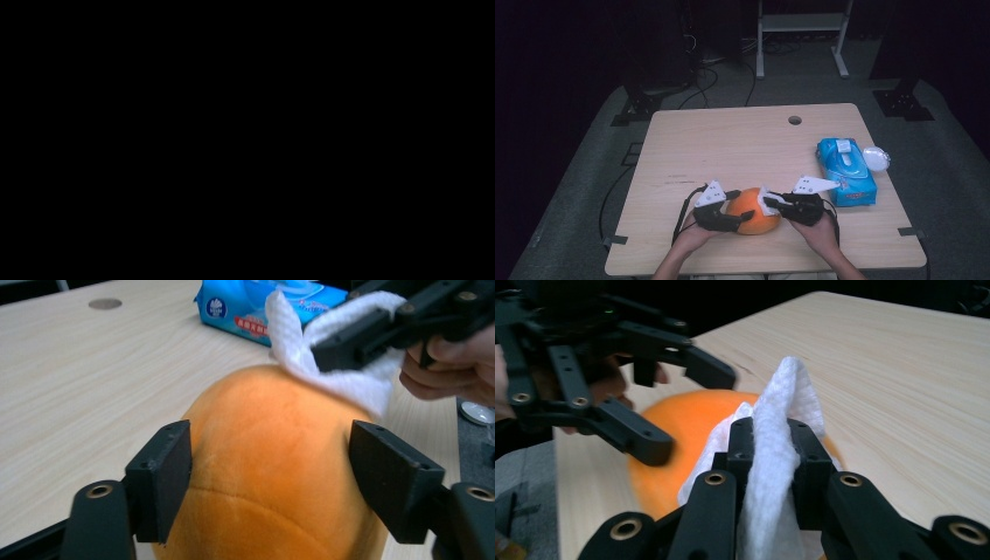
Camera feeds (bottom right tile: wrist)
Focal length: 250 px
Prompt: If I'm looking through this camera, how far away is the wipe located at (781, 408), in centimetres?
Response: 10.1 cm

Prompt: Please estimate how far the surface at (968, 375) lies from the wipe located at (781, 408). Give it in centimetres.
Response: 30.8 cm

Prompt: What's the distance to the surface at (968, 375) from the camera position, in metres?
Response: 0.286 m

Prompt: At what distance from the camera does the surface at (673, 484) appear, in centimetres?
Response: 10.3 cm

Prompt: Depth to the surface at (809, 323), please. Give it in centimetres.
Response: 46.5 cm

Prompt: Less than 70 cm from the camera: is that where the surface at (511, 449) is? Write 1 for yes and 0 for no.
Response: 0

